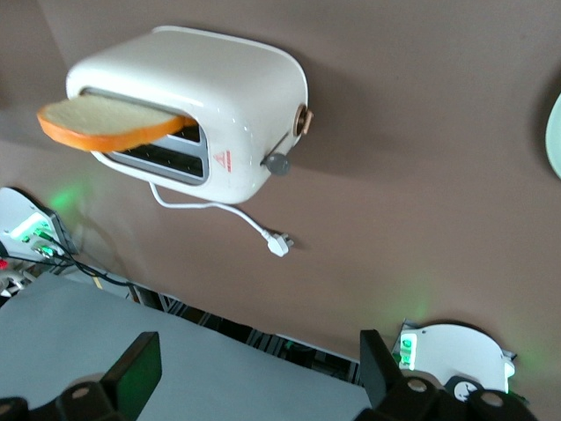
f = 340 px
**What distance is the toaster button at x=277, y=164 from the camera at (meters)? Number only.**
0.328

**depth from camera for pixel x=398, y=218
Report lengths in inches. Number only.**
19.3

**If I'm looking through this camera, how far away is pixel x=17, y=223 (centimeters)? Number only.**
91.8

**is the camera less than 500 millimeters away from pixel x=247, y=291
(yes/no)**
No.

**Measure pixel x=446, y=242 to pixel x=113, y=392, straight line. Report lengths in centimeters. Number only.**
47.7

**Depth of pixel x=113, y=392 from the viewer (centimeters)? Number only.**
10.4

